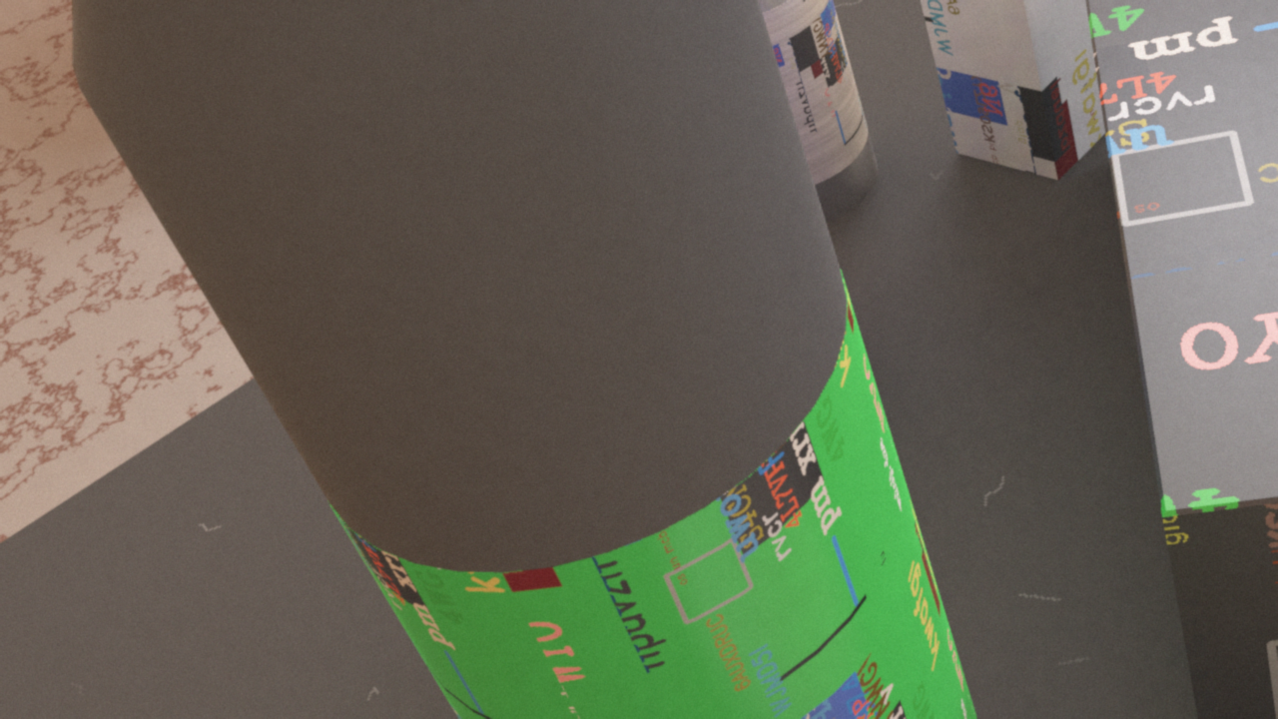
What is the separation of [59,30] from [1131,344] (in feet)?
7.90

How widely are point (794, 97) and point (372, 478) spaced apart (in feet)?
0.99

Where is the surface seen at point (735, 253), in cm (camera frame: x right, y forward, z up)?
(1.3, 23.3, 1.4)

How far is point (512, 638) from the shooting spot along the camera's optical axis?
26.1 cm

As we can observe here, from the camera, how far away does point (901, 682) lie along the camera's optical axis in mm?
294

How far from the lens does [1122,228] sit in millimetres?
387

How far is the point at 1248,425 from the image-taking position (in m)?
0.33

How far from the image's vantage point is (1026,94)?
51.2cm

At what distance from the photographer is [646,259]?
0.22m

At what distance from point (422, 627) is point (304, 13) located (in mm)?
110

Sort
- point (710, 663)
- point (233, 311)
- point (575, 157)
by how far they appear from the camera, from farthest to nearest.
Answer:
point (710, 663) > point (233, 311) > point (575, 157)

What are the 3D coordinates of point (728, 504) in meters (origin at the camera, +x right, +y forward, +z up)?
(0.013, 0.249, -0.020)

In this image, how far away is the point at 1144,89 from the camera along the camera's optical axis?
42.2 centimetres

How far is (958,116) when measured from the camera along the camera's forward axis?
540 millimetres

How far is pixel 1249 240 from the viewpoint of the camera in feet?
1.22

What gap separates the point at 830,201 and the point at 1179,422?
8.53 inches

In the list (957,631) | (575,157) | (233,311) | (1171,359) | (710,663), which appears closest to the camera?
(575,157)

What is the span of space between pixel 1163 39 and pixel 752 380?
0.24m

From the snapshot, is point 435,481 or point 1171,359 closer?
point 435,481

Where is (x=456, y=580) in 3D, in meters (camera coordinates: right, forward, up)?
(-0.026, 0.255, -0.032)

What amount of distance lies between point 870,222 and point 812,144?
1.23 inches

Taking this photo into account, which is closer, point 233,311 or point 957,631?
point 233,311
